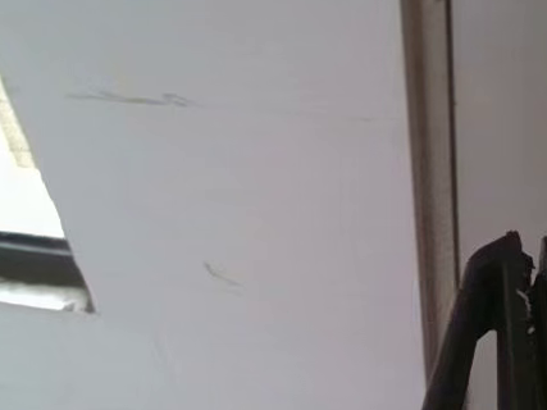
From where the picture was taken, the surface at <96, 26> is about 0.791 meters away.
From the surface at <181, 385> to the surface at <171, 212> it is 0.264 meters.
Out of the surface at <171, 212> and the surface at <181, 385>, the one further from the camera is the surface at <181, 385>.
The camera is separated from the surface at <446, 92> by 0.725 meters.
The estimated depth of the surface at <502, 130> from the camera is 0.722 meters.
